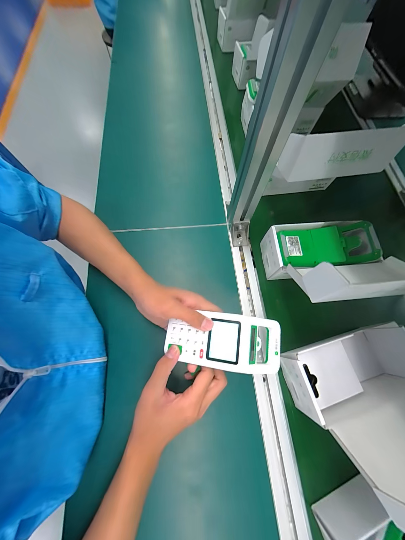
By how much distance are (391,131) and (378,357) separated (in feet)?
1.25

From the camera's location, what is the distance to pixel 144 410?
0.810 ft

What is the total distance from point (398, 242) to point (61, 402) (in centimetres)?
86.1

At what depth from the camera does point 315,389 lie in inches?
11.67

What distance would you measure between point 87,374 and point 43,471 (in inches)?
4.13

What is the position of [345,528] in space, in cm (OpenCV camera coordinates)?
(17.6, 31.8, 23.9)

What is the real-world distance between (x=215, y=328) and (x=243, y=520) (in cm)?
26.9

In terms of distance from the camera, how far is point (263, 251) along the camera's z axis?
401 millimetres

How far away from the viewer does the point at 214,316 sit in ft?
0.92

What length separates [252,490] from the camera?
280mm

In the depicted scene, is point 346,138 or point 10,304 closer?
point 10,304

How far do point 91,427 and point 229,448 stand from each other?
0.21 meters

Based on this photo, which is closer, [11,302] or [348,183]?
[11,302]

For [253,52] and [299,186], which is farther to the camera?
[253,52]

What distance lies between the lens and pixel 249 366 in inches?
10.22

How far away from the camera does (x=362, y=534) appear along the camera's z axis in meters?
0.23

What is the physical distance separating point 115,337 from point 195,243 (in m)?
0.24

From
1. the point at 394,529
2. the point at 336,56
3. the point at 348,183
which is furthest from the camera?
the point at 348,183

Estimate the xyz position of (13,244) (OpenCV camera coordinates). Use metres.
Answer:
(-0.224, -0.030, 0.229)

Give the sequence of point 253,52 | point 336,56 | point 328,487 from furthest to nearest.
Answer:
point 253,52 → point 336,56 → point 328,487

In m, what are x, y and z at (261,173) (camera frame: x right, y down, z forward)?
(0.090, -0.148, 0.296)

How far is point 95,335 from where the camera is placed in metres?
0.32

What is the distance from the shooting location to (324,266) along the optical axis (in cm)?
21.5
